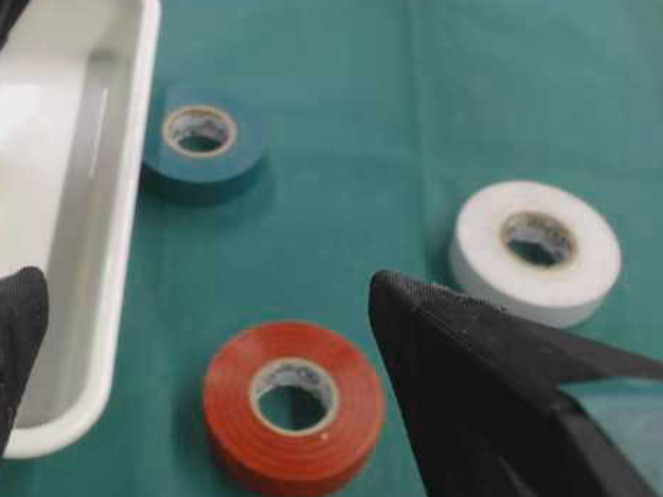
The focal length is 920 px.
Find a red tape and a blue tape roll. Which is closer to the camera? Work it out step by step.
Red tape: pixel (280, 463), depth: about 35.5 cm
Blue tape roll: pixel (183, 175), depth: about 44.9 cm
Compare the depths: 35.5 < 44.9
Answer: red tape
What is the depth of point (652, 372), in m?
0.105
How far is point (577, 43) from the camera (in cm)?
55.3
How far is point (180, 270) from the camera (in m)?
0.436
